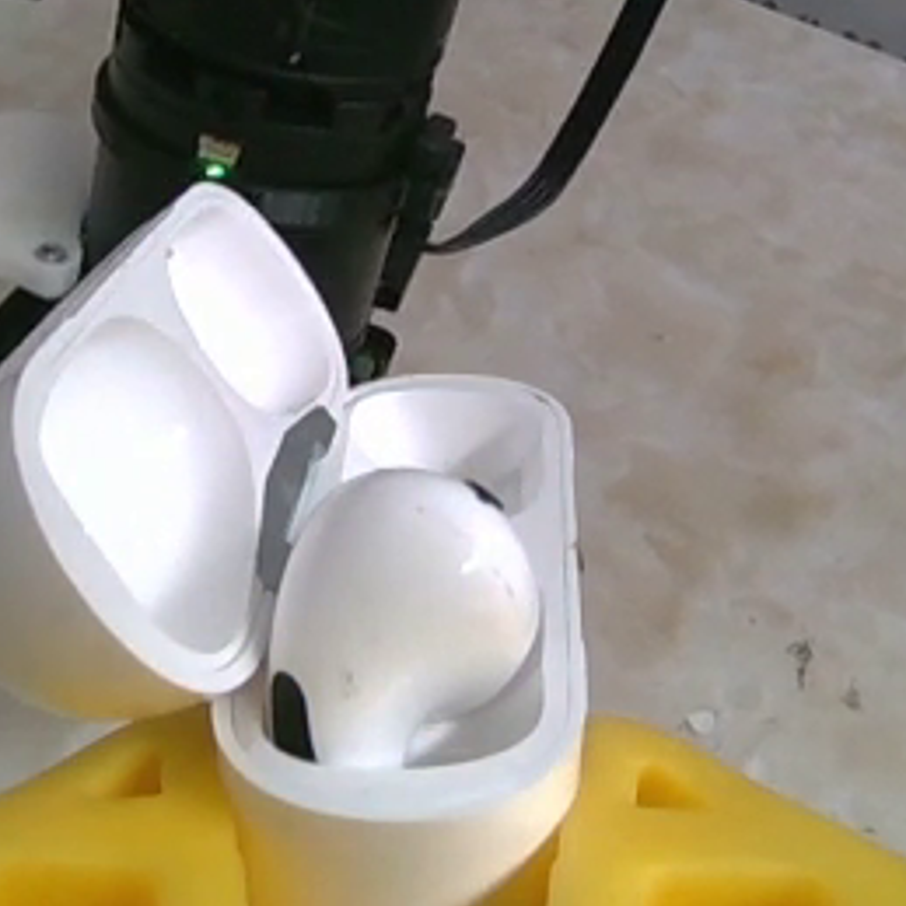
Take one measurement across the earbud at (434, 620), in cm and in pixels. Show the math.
Real size ≈ 1.5 cm
Edges: (274, 620), (536, 620)
Apparent size = 536 - 274 = 262 px
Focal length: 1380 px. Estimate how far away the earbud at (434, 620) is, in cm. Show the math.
Distance = focal length × real size / apparent size = 1380 × 1.5 / 262 = 7.9 cm
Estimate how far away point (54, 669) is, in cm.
7.2
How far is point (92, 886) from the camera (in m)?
0.070
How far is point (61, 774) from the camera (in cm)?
7.9
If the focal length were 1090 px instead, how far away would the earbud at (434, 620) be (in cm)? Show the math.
Distance = focal length × real size / apparent size = 1090 × 1.5 / 262 = 6.2 cm
